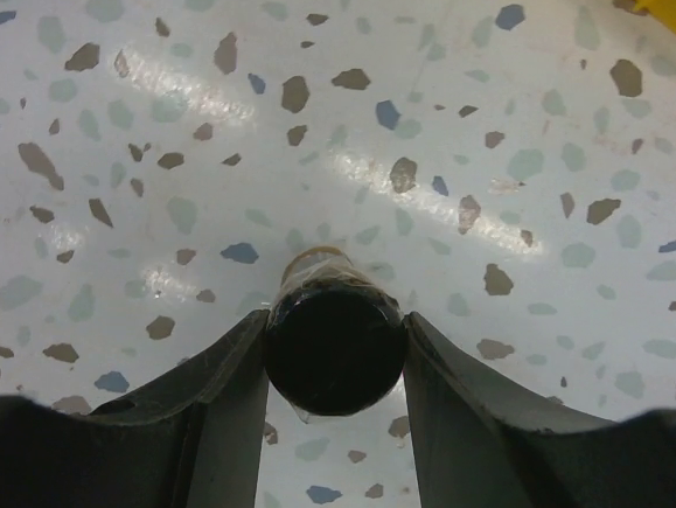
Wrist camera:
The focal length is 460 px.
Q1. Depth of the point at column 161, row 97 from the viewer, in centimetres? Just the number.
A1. 24.2

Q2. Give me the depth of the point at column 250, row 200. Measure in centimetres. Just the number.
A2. 24.6

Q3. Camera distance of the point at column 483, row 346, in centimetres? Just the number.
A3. 25.4

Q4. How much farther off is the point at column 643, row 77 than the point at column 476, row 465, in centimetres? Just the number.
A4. 17.9

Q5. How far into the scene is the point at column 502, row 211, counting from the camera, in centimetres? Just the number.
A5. 24.8

